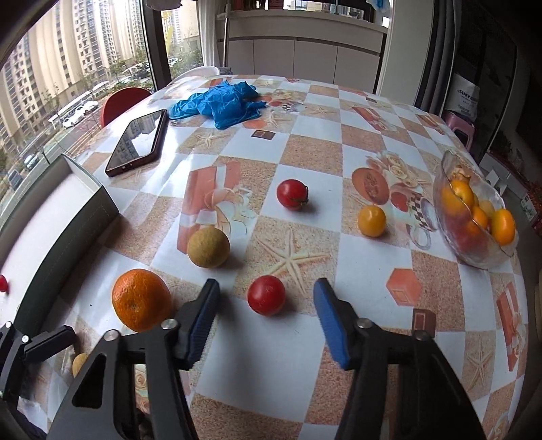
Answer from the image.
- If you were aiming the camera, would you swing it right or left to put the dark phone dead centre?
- Left
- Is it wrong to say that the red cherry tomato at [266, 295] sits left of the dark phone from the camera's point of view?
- Yes
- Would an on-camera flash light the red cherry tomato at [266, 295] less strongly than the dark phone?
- No
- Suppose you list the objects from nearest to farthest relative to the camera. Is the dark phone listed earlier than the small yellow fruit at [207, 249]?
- No
